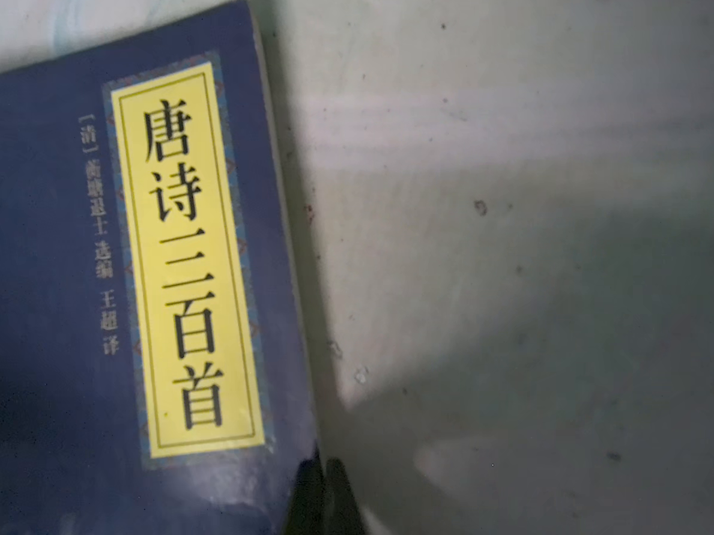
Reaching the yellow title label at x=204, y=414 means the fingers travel 2.6 cm left, 0.8 cm up and 1.1 cm forward.
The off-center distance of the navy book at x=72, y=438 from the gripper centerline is 6.3 cm left.
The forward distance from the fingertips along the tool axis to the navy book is 1.4 cm.
